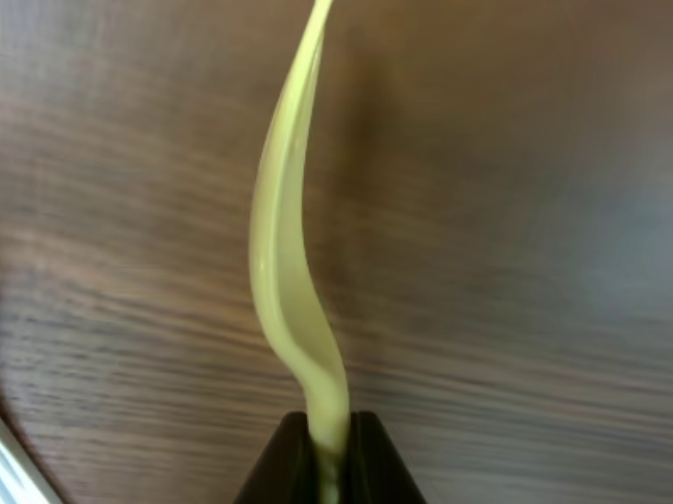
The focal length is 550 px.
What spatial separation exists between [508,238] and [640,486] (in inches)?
3.28

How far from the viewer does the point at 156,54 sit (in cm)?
9.8

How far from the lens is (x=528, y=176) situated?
11.6 cm

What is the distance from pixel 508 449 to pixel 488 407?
14 mm

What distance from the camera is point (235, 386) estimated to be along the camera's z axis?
0.118m

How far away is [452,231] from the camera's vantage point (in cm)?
11.7

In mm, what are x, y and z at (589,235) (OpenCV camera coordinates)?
(57, -4, 123)

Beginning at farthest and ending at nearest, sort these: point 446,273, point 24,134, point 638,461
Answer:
point 638,461 > point 446,273 > point 24,134

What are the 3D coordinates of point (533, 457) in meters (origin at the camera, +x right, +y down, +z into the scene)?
(0.049, 0.052, 0.137)

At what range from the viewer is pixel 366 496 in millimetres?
64

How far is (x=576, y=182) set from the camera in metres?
0.119

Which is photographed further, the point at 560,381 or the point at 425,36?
the point at 560,381

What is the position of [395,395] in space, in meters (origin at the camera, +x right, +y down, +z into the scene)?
(0.013, 0.033, 0.125)

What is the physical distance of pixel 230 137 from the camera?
10.4cm

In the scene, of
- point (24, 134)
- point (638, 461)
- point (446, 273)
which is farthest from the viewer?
point (638, 461)

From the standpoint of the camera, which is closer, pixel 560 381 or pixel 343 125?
pixel 343 125

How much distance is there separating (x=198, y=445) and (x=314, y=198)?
6.0 centimetres

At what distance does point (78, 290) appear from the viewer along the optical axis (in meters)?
0.107

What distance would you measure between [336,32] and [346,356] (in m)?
0.067

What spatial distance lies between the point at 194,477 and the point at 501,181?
94mm

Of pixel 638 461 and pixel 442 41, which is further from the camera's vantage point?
pixel 638 461

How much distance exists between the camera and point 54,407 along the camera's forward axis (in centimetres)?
11.3

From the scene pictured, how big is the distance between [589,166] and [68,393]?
12.0 cm
